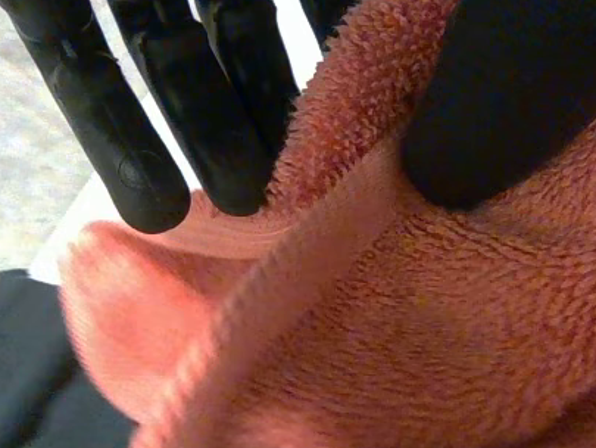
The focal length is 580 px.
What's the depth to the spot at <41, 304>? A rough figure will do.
24 centimetres
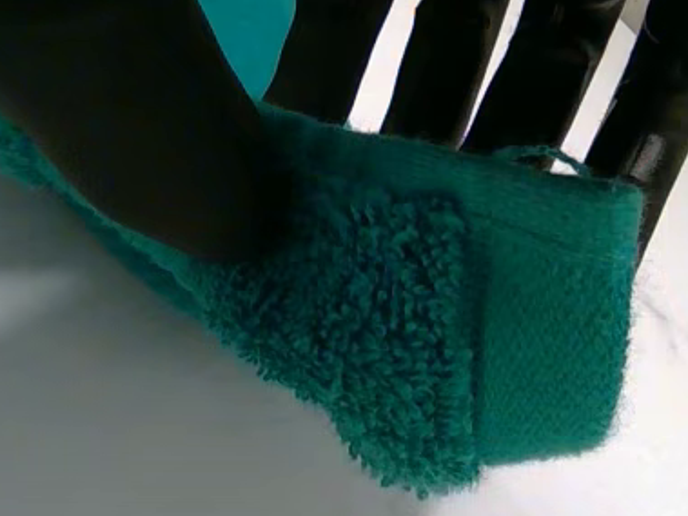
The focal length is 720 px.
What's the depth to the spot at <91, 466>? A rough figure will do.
15 centimetres
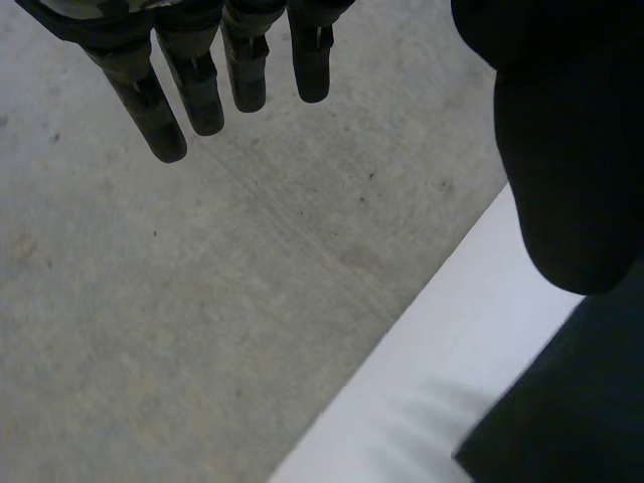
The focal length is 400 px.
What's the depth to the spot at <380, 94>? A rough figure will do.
61 centimetres
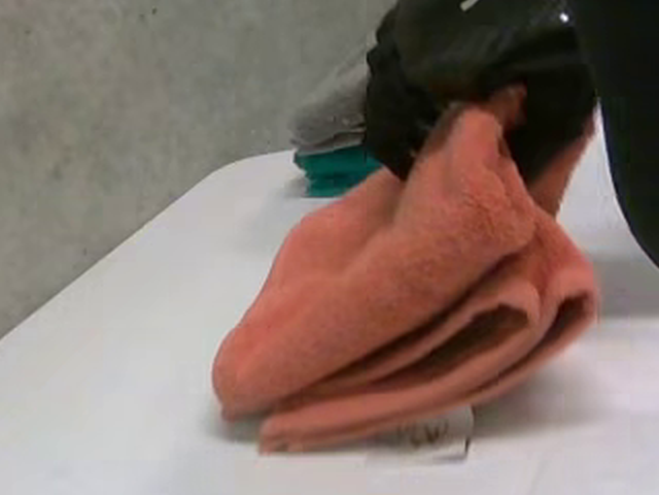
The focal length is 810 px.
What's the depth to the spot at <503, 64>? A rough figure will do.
36 centimetres
